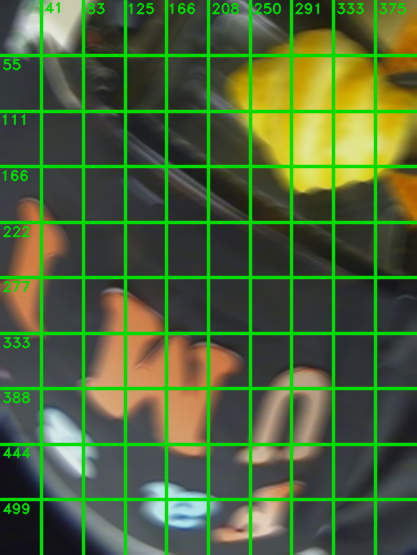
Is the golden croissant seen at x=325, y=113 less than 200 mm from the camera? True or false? true
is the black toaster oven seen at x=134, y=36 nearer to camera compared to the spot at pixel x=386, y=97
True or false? false
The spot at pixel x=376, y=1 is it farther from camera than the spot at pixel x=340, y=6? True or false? false
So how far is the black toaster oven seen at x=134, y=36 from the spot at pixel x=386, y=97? Around 159 mm, point to point.
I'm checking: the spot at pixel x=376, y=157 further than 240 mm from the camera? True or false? false
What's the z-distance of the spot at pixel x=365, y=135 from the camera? Its depth is about 100 mm.
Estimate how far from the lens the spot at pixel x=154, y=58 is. 155 mm.
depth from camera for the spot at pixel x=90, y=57 151 mm, roughly.
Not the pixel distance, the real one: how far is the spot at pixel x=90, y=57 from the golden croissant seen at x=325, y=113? They're about 154 mm apart.
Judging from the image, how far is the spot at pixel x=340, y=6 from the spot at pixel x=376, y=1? The distance is about 38 mm.
